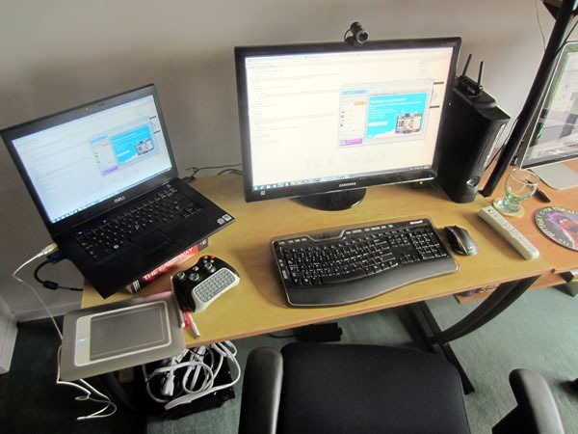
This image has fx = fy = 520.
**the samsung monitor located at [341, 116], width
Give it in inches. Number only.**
21.1

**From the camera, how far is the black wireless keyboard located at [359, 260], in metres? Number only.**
1.255

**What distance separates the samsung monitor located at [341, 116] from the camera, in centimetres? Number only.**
128.6

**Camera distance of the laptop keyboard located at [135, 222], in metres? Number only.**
1.270

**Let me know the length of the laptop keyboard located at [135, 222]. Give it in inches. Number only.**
11.2

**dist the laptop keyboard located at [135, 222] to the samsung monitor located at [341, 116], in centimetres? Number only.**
57.0

